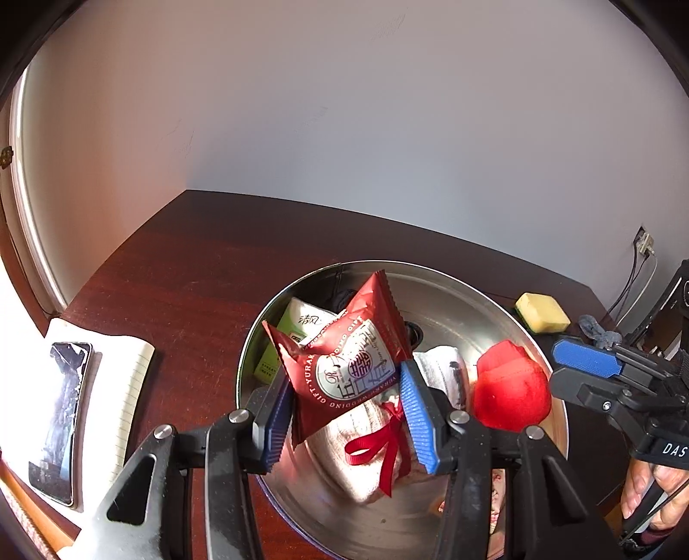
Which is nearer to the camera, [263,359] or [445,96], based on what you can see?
[263,359]

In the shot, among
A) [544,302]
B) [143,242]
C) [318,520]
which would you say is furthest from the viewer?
[544,302]

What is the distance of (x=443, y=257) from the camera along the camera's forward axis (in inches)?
16.24

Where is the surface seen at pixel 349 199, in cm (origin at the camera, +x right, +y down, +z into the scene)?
(0.5, -17.2, 44.8)

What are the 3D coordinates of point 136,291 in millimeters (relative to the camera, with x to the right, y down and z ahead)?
(-232, -5, 223)

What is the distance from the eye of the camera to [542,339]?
0.31 meters

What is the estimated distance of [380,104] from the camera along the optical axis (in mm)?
334

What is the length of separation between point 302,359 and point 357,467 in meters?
0.08

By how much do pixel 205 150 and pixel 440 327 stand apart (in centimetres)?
46.3

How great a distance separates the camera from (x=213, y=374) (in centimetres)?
18.6

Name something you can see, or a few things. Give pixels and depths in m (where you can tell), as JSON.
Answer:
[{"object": "phone", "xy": [61, 417]}, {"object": "dark red snack packet", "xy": [344, 357], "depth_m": 0.089}, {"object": "grey cloth scrap", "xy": [598, 331]}, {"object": "dark wooden table", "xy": [181, 280], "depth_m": 0.251}, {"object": "notebook", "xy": [124, 379]}, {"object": "round metal tin", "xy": [464, 297], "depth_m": 0.240}]

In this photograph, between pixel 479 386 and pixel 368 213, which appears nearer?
pixel 479 386

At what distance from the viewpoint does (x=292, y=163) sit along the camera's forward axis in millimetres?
400

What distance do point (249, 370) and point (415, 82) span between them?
44.6 cm

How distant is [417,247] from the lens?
0.42 metres

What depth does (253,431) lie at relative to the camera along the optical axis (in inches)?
2.61

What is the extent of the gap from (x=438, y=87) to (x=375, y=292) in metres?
0.41

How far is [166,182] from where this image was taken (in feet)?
1.29
